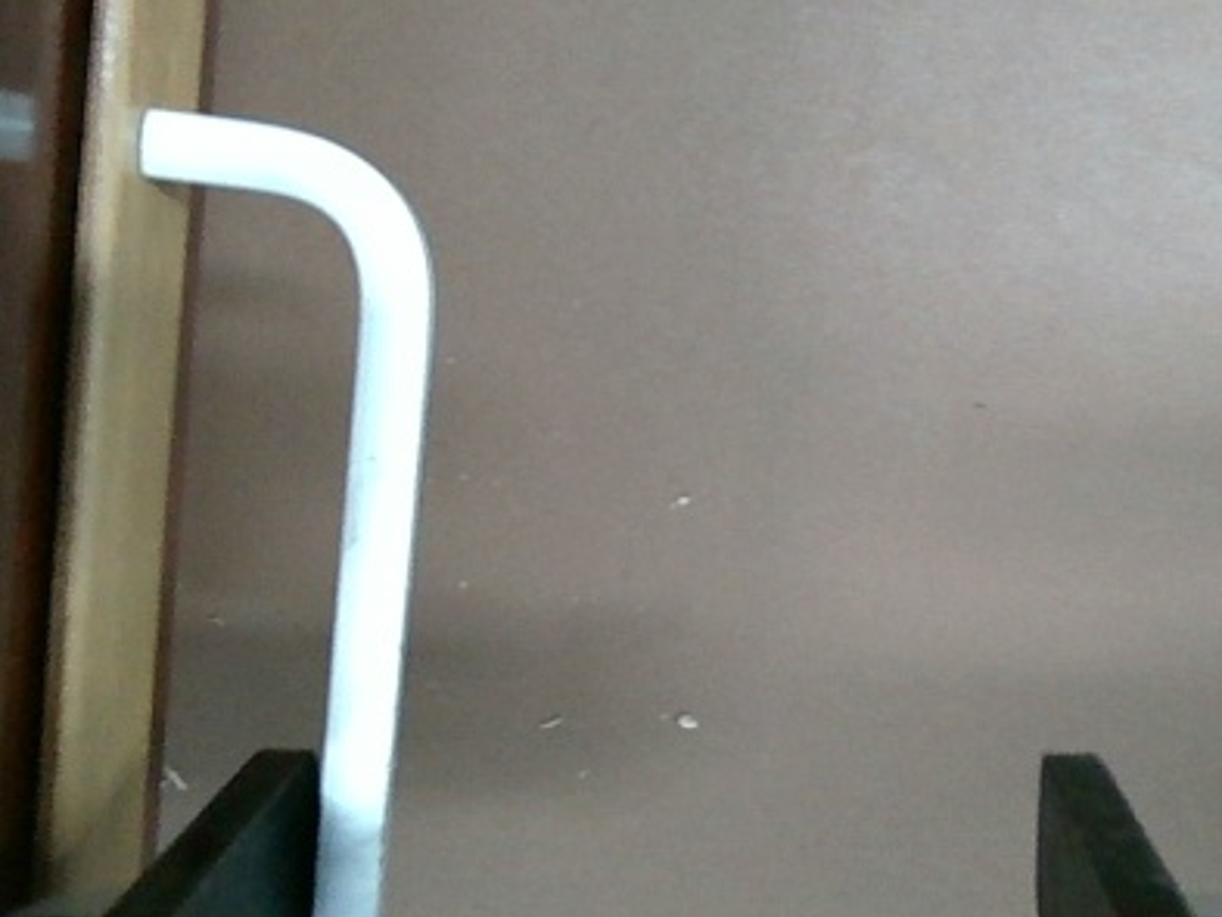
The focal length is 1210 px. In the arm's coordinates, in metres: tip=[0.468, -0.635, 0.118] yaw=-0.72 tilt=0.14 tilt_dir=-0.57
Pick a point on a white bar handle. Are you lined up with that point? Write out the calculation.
White bar handle: pixel (185, 147)
Going straight down, the gripper lands at: (642, 589)
Error right in the image ≈ -0.052 m
Error up in the image ≈ 0.088 m
Image right, in the arm's axes = (cos(yaw), sin(yaw)) = (cos(-0.72), sin(-0.72)) = (0.752, -0.659)
Image up, in the arm's axes = (-sin(yaw), cos(yaw)) = (0.659, 0.752)
Move = error right × image right + error up × image up = -0.052 × (0.752, -0.659) + 0.088 × (0.659, 0.752) = (0.019, 0.100) m
New position = tip + move = (0.468, -0.635) + (0.019, 0.100) = (0.487, -0.535) m
Distance to move = √(0.019² + 0.100²) = 0.102 m
Lined up (within 0.02 m)? 0.102 ≥ 0.02, so no
